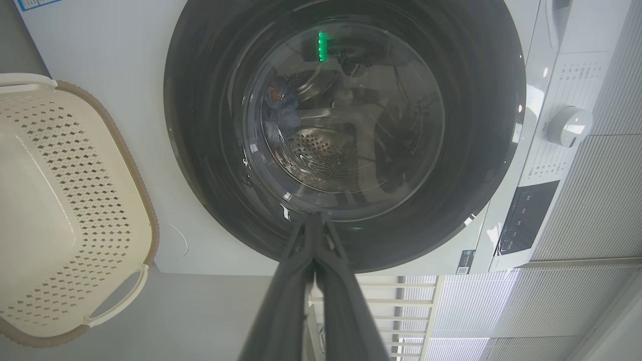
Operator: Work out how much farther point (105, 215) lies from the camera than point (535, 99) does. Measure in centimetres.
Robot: Roughly 8.1 cm
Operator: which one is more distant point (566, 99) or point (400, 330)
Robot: Point (400, 330)
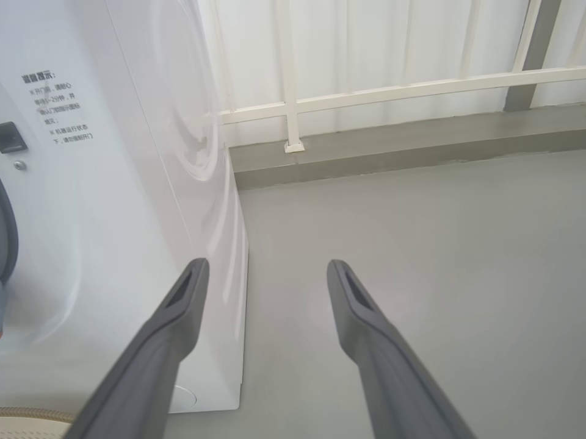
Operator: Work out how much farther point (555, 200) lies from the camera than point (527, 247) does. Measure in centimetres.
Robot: Roughly 14.5 cm
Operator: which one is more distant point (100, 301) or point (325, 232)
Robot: Point (325, 232)
